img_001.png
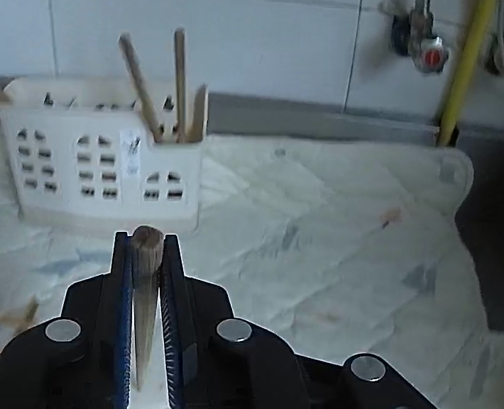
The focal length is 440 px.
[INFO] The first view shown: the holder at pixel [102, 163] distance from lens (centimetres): 37.8
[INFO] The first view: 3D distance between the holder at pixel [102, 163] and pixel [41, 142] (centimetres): 6.1
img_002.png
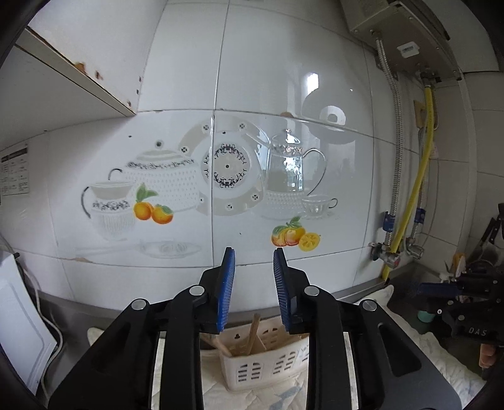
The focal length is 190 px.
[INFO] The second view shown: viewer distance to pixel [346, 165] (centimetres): 34.2
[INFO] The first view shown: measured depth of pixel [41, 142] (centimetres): 36.2
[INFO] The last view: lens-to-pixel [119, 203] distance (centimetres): 25.1
